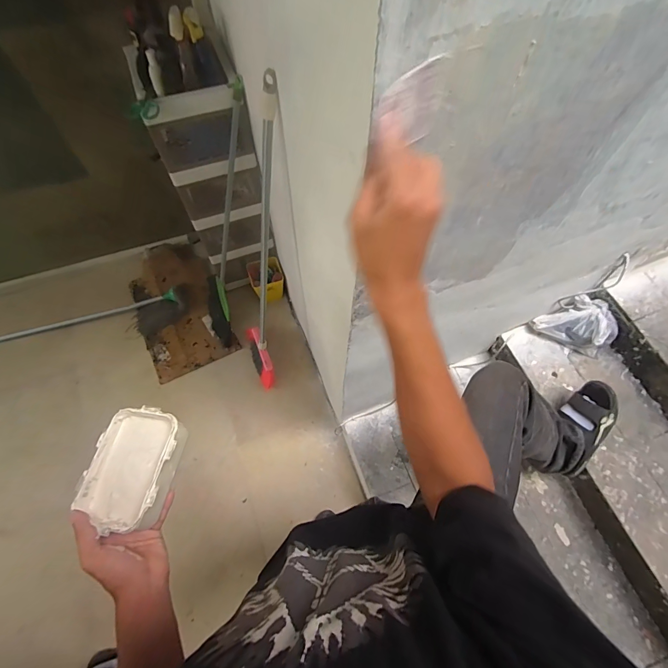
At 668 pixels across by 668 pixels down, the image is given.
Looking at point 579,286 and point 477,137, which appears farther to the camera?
point 579,286

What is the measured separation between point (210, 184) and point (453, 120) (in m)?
1.14

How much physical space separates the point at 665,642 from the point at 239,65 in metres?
1.93

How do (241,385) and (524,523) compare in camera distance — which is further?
(241,385)

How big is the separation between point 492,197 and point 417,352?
333 mm

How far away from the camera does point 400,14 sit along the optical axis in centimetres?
27.8

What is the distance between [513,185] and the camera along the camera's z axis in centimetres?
52.3

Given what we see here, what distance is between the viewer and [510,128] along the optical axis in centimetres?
42.4

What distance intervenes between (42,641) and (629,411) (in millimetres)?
2117

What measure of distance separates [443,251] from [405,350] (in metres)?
0.34

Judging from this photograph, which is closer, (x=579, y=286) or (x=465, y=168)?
(x=465, y=168)

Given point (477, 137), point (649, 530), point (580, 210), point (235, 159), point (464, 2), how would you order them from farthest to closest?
1. point (235, 159)
2. point (649, 530)
3. point (580, 210)
4. point (477, 137)
5. point (464, 2)

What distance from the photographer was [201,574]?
1.27 metres

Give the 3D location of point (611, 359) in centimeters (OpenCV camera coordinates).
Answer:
(87.5, 8.1, 113.2)

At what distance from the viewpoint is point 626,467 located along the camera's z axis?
997mm

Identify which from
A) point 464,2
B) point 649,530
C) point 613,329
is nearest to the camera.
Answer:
point 464,2

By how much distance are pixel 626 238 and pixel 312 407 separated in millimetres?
1210

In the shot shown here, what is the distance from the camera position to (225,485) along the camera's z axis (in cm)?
141.3

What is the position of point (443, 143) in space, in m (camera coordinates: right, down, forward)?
(0.123, -0.214, 0.404)

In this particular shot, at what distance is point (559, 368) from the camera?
3.672 ft

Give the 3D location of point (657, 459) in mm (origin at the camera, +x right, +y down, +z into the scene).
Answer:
(910, 355, 1009)

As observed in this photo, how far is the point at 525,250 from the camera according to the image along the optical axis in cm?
72.3

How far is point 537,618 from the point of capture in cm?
21.7
